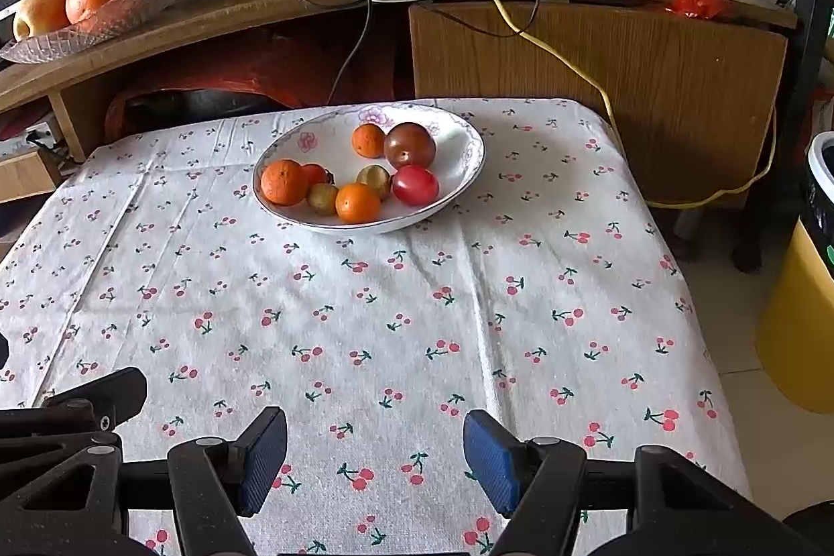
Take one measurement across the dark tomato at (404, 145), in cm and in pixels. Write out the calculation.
True size ≈ 4.0 cm
Opposite edges: (384, 147), (435, 143)
Size in pixels = √((435 − 384)² + (147 − 143)²) = 51 px
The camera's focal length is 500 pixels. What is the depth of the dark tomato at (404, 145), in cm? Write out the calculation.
Distance = focal length × true size / size in pixels = 500 × 4.0 / 51 = 39.2 cm
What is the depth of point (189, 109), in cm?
54.7
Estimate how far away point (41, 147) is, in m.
0.45
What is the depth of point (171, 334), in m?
0.31
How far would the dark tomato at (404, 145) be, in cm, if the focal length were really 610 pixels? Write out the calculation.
Distance = focal length × true size / size in pixels = 610 × 4.0 / 51 = 47.8 cm
